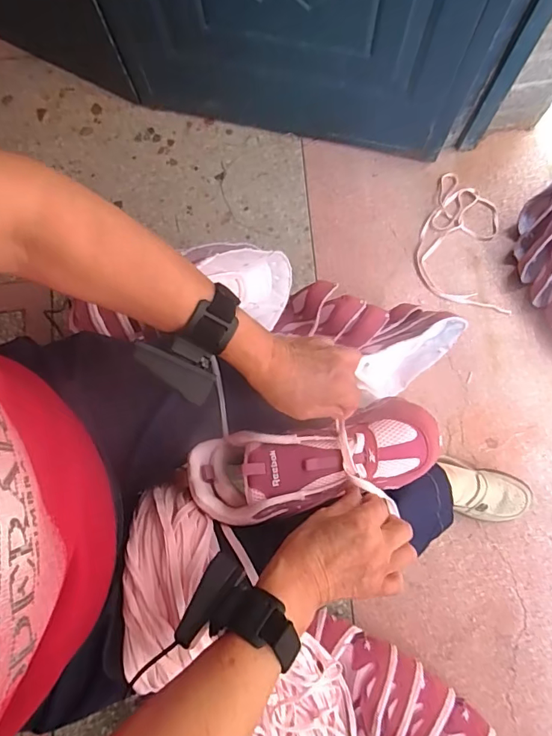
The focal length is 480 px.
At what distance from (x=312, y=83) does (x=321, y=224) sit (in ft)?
0.83

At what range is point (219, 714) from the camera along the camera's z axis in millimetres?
297

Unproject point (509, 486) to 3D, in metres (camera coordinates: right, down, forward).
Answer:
(0.410, 0.208, 0.838)

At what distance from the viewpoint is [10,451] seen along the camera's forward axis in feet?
0.85

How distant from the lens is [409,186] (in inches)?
40.07

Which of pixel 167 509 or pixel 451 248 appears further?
pixel 451 248

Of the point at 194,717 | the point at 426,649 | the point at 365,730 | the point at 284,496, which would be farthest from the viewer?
the point at 426,649

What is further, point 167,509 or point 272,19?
point 272,19

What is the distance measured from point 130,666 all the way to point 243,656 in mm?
143

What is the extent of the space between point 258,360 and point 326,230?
2.226ft

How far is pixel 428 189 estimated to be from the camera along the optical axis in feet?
3.34

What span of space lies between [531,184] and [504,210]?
0.10 m

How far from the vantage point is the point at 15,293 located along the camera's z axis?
100.0cm

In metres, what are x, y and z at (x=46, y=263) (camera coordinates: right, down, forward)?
(-0.151, -0.068, 0.312)

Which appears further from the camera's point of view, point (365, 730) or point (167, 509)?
point (365, 730)

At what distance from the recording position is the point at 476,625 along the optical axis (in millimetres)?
860

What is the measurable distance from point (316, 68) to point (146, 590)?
856 mm

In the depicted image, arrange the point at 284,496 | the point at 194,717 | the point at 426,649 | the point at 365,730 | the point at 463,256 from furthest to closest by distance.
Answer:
the point at 463,256 → the point at 426,649 → the point at 365,730 → the point at 284,496 → the point at 194,717

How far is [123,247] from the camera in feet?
1.05

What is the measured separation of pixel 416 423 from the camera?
481 mm

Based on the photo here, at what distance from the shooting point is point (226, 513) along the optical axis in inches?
18.98

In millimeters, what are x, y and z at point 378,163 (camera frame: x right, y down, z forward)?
(219, -437, 1016)

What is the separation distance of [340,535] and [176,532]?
161 mm
